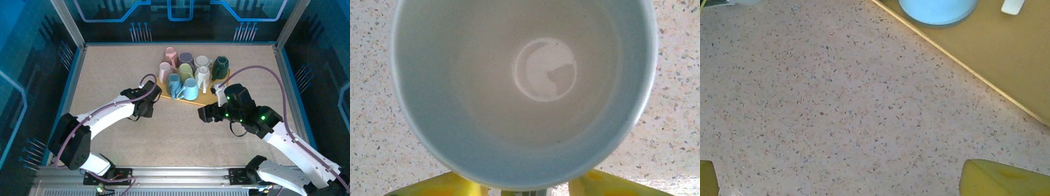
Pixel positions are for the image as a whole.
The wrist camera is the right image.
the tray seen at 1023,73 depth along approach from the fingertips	0.18 metres.
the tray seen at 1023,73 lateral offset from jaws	Right 0.17 metres.
